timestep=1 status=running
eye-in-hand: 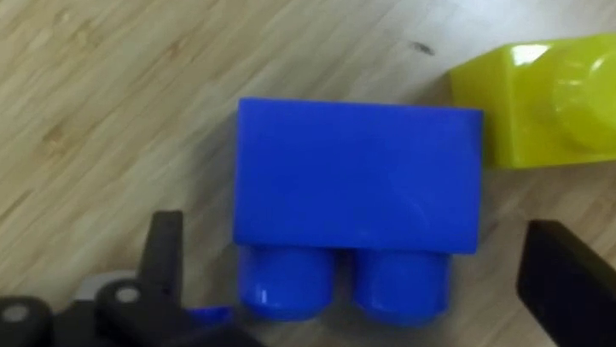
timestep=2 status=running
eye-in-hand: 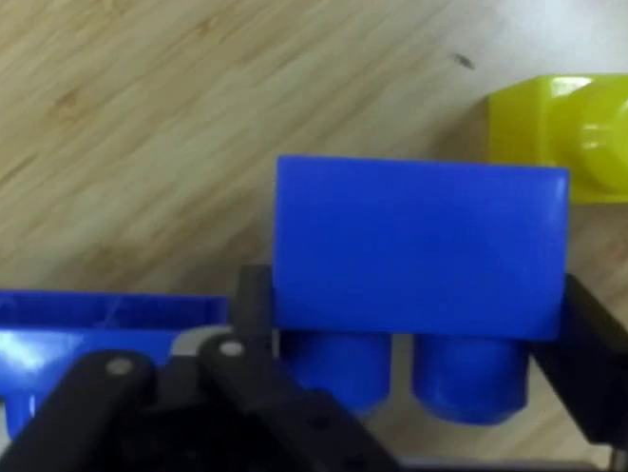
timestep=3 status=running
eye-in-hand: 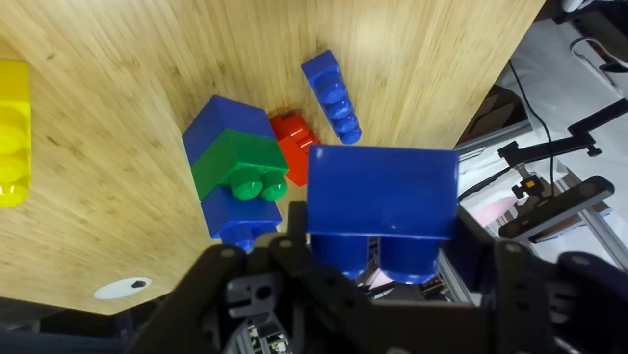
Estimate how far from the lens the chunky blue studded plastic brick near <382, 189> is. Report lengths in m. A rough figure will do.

0.14 m, roughly.

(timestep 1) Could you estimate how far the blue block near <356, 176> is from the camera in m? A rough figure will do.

About 0.16 m.

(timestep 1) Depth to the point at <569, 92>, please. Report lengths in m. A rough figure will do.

I'd say 0.15 m.

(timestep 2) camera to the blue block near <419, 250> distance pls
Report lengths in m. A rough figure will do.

Approximately 0.15 m.

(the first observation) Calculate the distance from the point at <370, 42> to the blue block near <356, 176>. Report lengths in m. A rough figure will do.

Just about 0.05 m.

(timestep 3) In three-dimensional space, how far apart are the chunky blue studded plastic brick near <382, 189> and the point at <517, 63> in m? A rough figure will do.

It's about 1.09 m.

